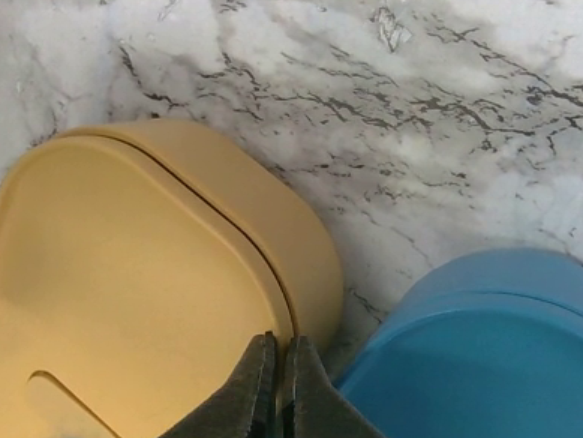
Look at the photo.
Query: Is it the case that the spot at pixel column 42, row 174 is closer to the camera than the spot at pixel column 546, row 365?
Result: no
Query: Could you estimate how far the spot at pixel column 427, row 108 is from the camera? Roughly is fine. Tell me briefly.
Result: Roughly 7 inches from the viewpoint.
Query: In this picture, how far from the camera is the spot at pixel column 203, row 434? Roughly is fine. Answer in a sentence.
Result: The spot at pixel column 203, row 434 sits about 3 inches away.
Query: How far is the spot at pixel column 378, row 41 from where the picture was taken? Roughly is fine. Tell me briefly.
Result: Looks like 7 inches.
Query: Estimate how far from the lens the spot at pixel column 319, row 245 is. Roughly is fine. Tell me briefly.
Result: Maybe 7 inches.
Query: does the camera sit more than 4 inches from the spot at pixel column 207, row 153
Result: yes
